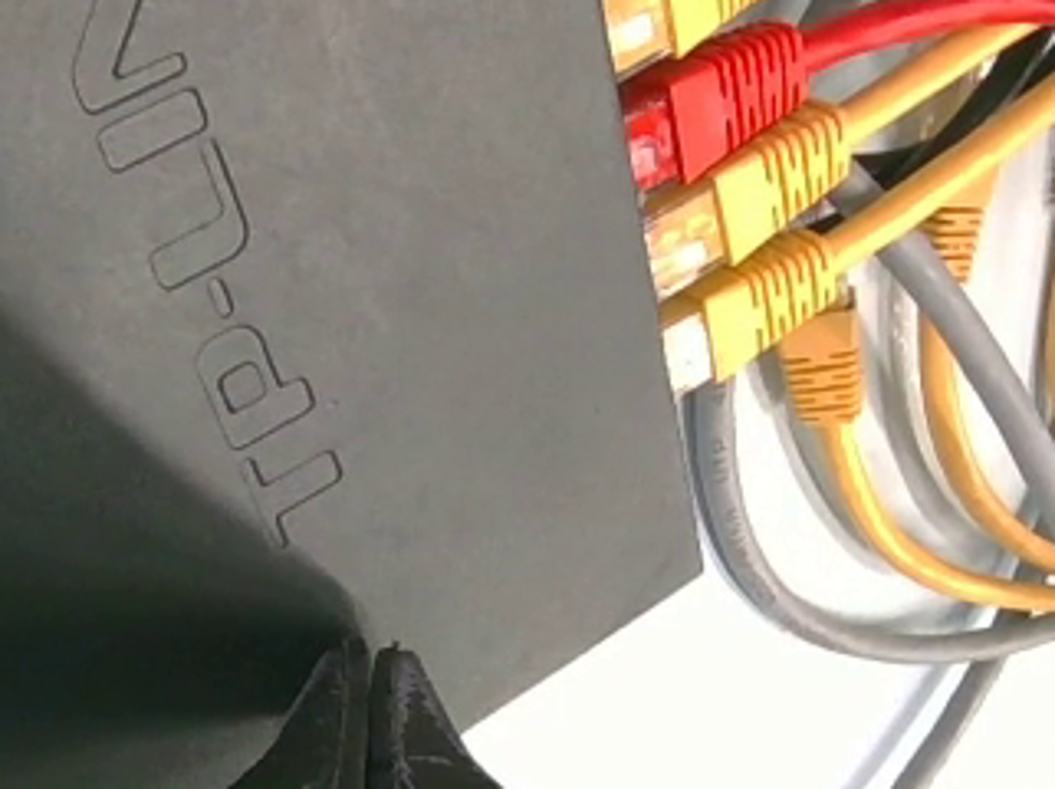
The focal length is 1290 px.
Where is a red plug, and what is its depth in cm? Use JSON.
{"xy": [714, 90], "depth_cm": 14.9}
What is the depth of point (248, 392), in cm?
12.7
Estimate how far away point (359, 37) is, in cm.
11.8
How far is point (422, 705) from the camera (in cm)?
12.8
